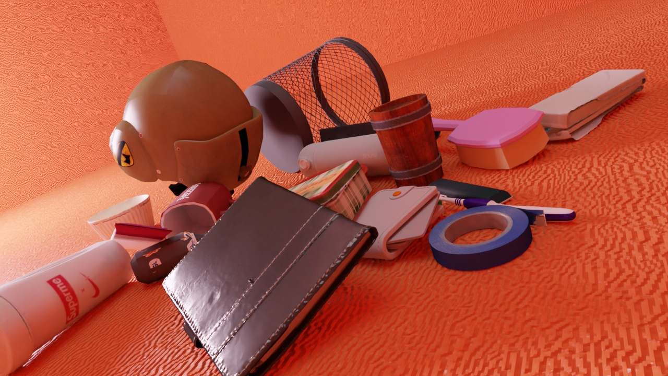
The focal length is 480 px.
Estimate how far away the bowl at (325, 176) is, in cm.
69.4
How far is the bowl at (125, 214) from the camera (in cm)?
90.1
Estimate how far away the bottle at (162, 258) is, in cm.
64.5
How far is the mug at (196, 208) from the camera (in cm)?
72.0
